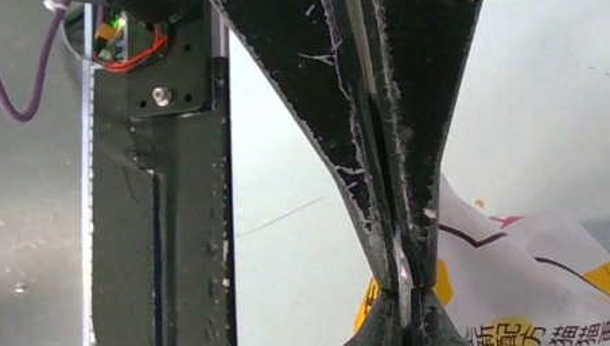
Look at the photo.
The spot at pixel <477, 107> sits forty centimetres from the camera.
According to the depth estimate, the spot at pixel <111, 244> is forty-nine centimetres from the camera.
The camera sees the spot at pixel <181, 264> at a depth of forty-six centimetres.
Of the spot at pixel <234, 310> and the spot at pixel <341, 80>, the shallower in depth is the spot at pixel <341, 80>.
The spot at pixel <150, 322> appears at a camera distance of forty-six centimetres.
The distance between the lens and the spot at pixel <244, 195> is forty-six centimetres.
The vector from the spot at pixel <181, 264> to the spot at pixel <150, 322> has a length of five centimetres.
